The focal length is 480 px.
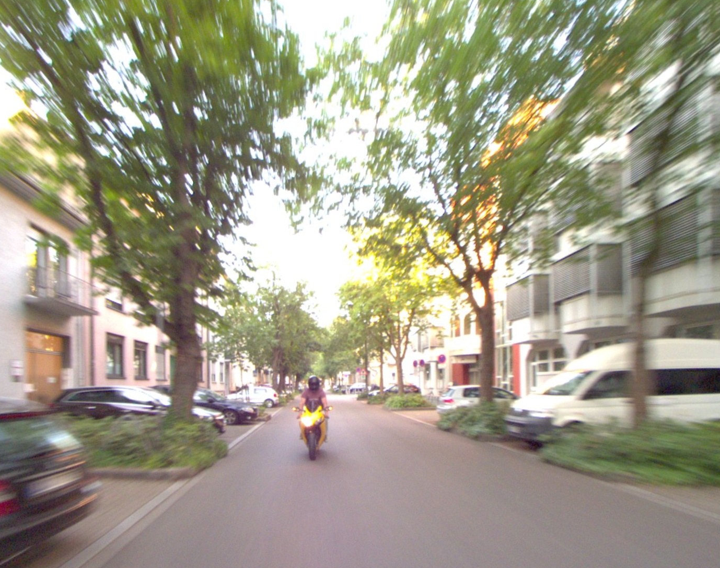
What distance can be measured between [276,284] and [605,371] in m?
23.6

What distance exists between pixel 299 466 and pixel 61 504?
5.84 metres

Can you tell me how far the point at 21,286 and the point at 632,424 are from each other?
15.9m

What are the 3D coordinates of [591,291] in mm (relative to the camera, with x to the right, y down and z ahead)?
(8075, 450, 18323)

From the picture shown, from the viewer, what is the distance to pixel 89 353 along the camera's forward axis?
17.1 meters

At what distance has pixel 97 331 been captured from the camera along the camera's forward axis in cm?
1807

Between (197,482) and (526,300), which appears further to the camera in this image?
(526,300)

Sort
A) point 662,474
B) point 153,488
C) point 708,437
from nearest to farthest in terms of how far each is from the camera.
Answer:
point 153,488 → point 662,474 → point 708,437

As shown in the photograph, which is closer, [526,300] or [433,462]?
[433,462]

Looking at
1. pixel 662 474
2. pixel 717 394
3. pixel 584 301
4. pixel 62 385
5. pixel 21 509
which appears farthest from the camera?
pixel 584 301

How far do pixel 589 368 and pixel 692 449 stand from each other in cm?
382

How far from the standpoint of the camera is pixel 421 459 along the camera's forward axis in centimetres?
982

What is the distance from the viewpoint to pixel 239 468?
866cm

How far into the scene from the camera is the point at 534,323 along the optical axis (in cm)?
2245

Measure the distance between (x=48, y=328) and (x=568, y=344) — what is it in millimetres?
20603

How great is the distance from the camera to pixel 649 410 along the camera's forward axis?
27.0 ft

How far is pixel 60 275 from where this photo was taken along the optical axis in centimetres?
1634

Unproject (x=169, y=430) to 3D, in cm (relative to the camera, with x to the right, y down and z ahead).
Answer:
(-383, 288, 875)

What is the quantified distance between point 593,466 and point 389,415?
17151mm

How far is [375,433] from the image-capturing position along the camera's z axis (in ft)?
49.7

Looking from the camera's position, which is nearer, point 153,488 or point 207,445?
point 153,488

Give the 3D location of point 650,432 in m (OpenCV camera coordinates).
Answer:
(4.76, 2.51, 8.15)

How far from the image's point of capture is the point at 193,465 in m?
7.73
